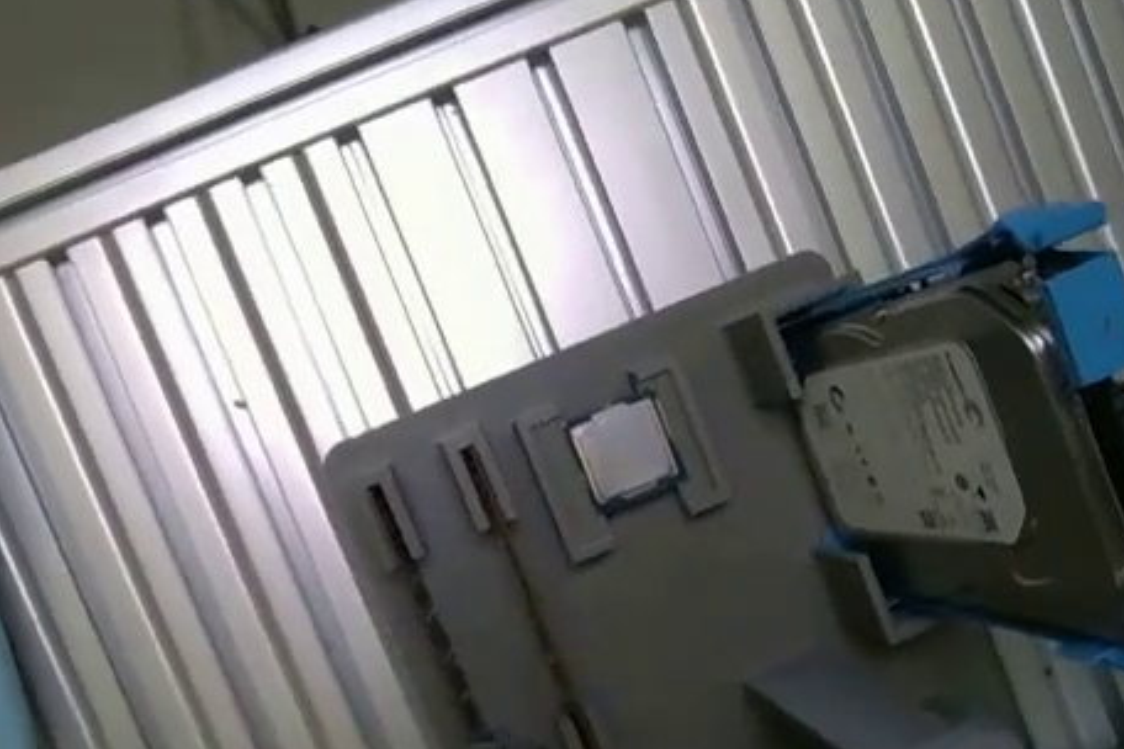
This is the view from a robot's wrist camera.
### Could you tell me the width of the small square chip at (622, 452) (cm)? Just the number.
3.2

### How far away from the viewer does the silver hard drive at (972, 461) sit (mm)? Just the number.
268

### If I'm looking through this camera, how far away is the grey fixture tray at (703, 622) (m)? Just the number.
0.373

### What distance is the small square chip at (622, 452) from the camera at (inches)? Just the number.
14.1

